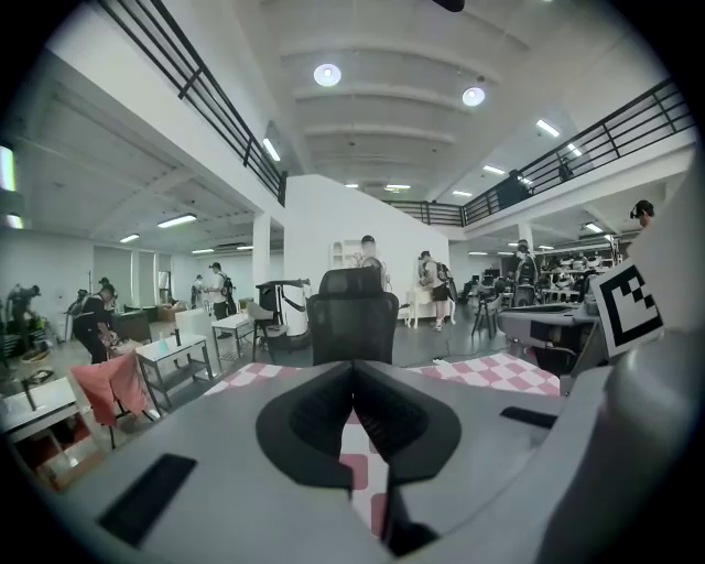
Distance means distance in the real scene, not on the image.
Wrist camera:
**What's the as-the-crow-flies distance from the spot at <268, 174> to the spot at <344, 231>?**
237.7 centimetres

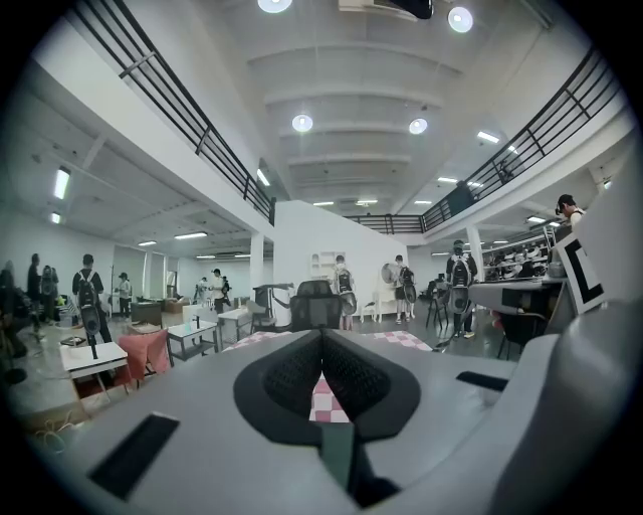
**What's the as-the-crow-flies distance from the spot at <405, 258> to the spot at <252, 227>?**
451.7 centimetres

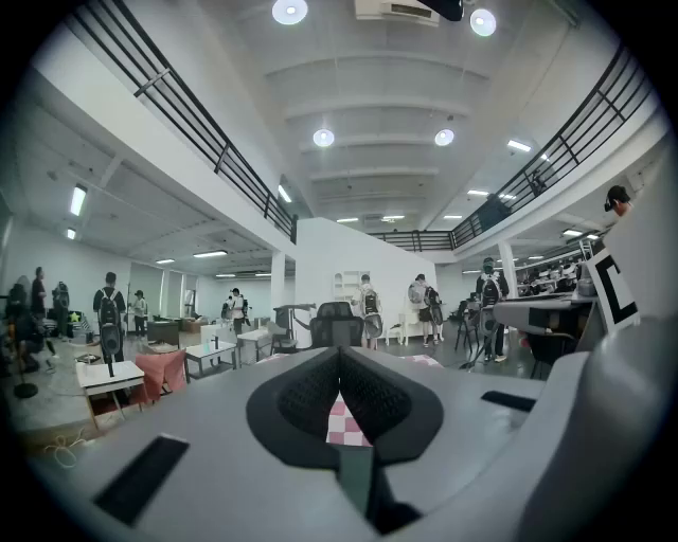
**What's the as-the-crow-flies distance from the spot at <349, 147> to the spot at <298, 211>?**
387.4 centimetres

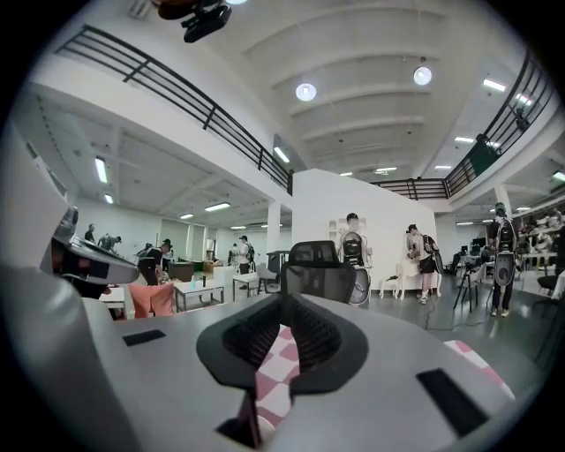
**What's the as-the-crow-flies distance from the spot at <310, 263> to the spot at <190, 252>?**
693.1 centimetres

